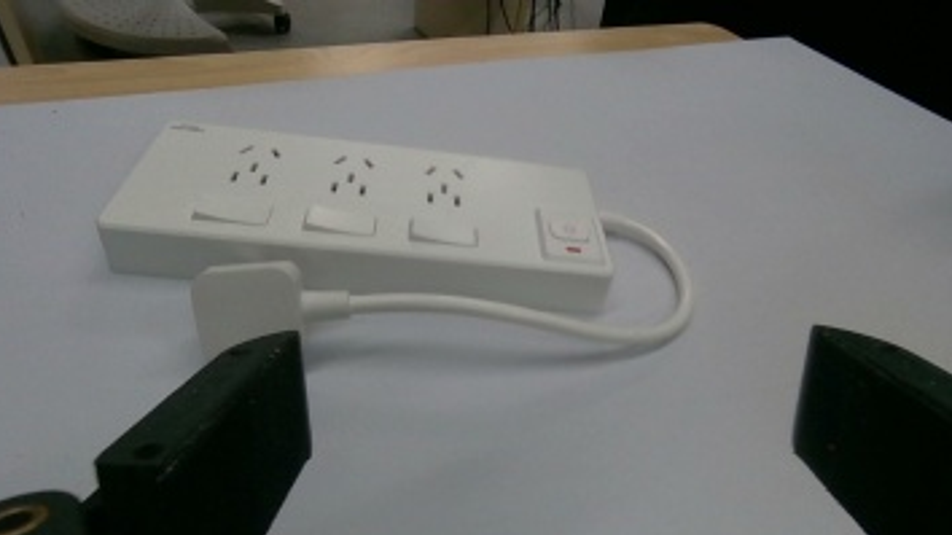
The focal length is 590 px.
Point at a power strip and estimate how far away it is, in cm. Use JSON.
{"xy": [388, 219], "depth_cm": 25.6}
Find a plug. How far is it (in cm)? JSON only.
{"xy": [254, 302], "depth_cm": 20.5}
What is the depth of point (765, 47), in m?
0.60
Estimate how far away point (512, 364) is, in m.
0.24
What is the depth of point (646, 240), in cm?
31.0
